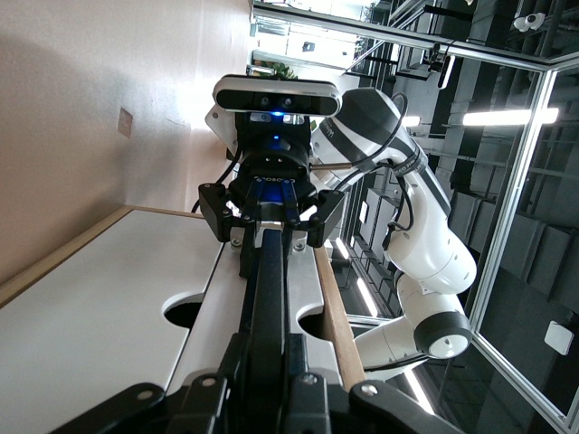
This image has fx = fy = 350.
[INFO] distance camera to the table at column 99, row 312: 20.5 cm
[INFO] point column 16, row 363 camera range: 16.3 cm
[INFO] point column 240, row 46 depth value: 114.2 cm
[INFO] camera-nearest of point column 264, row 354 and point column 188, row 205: Point column 264, row 354
